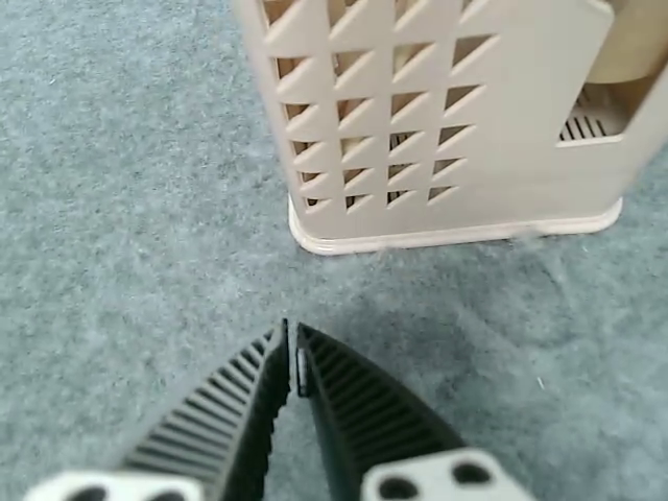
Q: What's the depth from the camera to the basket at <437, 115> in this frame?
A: about 12.4 centimeters
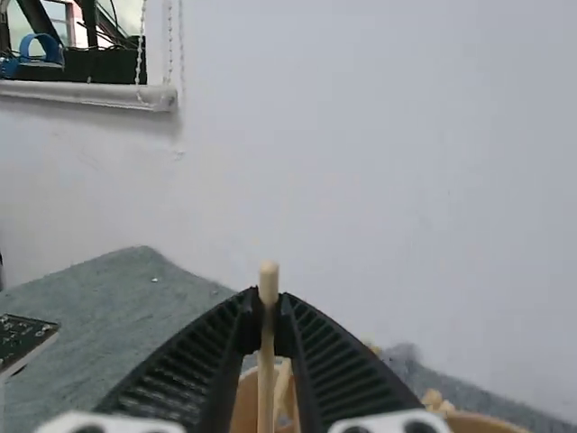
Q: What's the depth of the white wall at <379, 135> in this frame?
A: about 42.6 centimeters
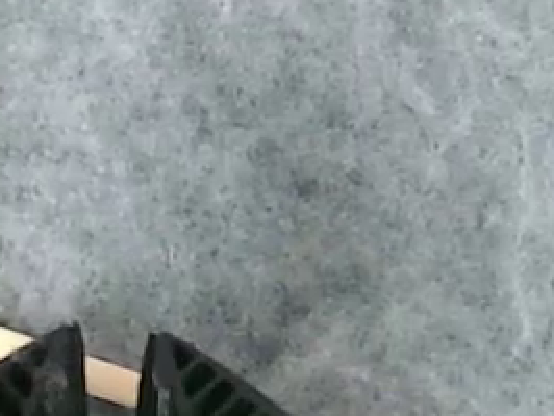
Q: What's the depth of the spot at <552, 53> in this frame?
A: about 20.5 centimeters
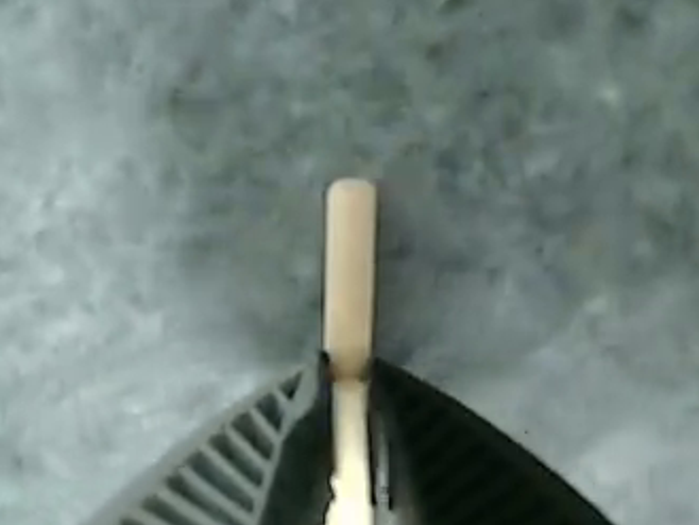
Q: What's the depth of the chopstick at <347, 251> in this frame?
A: about 12.5 centimeters
